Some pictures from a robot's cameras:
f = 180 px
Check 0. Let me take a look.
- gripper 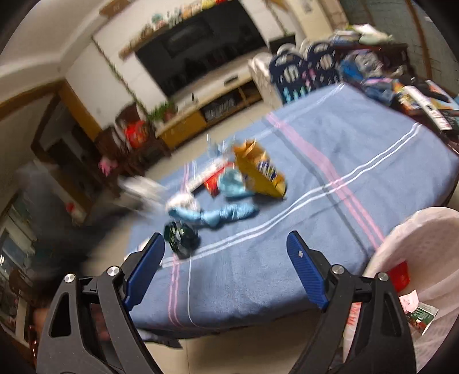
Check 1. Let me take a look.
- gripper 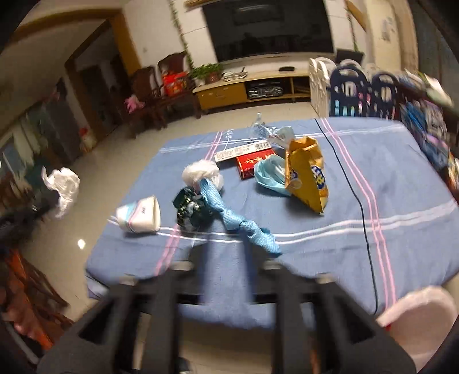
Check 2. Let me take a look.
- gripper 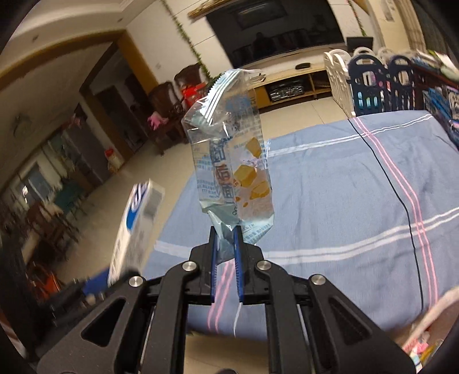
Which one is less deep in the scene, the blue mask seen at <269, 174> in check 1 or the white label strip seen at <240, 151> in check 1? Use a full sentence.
Between the blue mask seen at <269, 174> in check 1 and the white label strip seen at <240, 151> in check 1, the one more in the foreground is the blue mask.
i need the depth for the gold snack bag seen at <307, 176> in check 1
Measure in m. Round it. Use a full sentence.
Measured from the camera, the gold snack bag seen at <307, 176> in check 1 is 0.2 m away.
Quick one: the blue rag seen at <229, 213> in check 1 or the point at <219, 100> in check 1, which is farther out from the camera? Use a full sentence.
Seen from the camera, of the point at <219, 100> in check 1 and the blue rag seen at <229, 213> in check 1 the further one is the point at <219, 100> in check 1.
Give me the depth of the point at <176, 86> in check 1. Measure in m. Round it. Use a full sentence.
Looking through the camera, the point at <176, 86> in check 1 is about 1.9 m away.
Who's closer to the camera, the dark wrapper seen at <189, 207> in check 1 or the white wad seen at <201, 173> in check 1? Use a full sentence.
The dark wrapper seen at <189, 207> in check 1 and the white wad seen at <201, 173> in check 1 differ in depth, and the closer of them is the dark wrapper.
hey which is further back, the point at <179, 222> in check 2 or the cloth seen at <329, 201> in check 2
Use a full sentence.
Of the two, the point at <179, 222> in check 2 and the cloth seen at <329, 201> in check 2, the farther is the point at <179, 222> in check 2.
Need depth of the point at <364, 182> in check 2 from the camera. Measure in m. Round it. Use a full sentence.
Looking through the camera, the point at <364, 182> in check 2 is about 0.3 m away.
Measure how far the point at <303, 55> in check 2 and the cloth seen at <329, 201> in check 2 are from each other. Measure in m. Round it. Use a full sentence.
A string stretched from the point at <303, 55> in check 2 to the cloth seen at <329, 201> in check 2 would measure 2.4 m.
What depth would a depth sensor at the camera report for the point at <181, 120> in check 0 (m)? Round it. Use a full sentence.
Measured from the camera, the point at <181, 120> in check 0 is 2.0 m away.
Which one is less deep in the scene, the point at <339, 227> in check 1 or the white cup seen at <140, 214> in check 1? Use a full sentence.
Depth-wise, of the point at <339, 227> in check 1 and the white cup seen at <140, 214> in check 1, the nearer is the point at <339, 227> in check 1.
